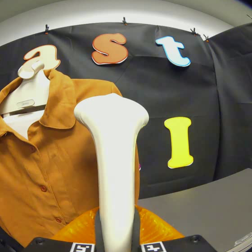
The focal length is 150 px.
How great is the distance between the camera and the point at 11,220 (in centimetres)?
19.6

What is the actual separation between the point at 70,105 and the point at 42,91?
0.09 meters

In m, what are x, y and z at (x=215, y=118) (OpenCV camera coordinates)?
(0.540, -0.071, 0.778)

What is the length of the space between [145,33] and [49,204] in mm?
1008

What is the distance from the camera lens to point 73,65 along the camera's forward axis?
25.83 inches

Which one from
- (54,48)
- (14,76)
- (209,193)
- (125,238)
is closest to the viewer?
(125,238)

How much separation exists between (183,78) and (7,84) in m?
0.97

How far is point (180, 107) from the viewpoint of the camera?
0.74 metres

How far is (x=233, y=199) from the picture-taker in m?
0.27

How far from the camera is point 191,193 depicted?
37.2 centimetres

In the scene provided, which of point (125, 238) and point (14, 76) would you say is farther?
point (14, 76)

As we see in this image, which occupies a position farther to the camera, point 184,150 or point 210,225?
point 184,150

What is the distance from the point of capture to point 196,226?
214 mm

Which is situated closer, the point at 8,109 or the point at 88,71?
the point at 8,109

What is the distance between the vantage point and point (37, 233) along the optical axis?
210 mm

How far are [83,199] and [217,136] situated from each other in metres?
0.85

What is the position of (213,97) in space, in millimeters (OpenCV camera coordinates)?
(536, -217, 780)

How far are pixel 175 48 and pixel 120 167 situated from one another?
910 mm

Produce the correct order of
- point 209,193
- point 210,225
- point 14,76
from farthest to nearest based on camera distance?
1. point 14,76
2. point 209,193
3. point 210,225

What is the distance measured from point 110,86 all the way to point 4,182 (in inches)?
13.18

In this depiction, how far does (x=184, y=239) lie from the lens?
2.17 inches

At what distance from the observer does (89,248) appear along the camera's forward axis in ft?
0.17

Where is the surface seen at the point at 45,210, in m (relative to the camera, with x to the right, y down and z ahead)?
(-0.169, 0.197, 0.225)
